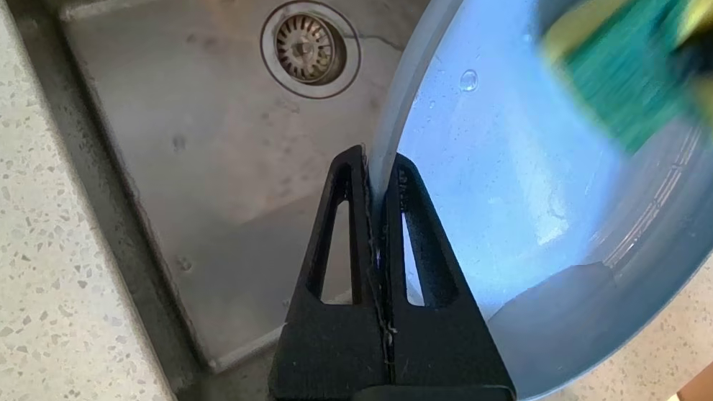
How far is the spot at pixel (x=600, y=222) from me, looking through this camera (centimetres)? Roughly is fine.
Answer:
It's about 24 centimetres away.
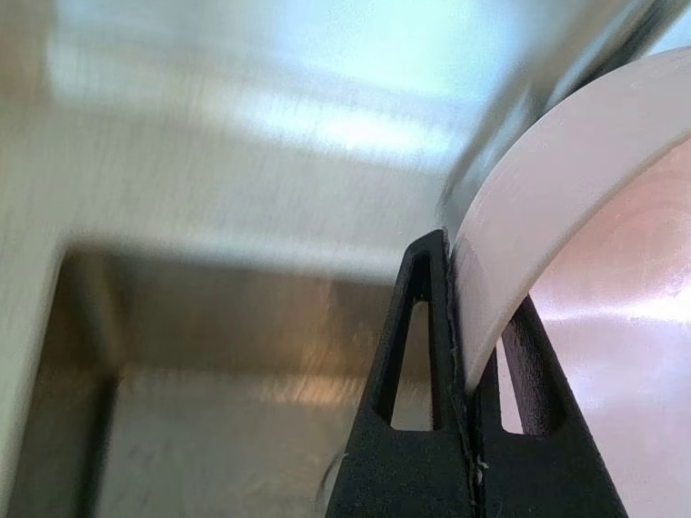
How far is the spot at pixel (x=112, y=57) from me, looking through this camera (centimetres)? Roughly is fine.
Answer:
It's about 43 centimetres away.
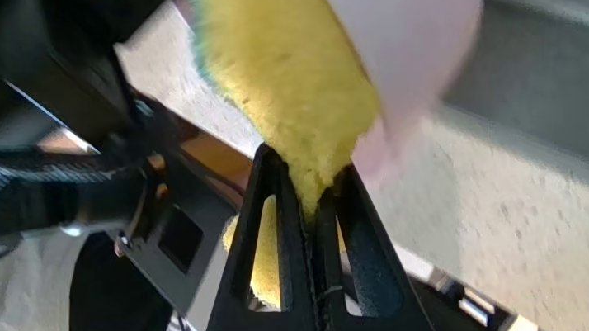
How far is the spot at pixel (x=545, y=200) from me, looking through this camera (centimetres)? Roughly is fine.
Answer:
It's about 28 centimetres away.
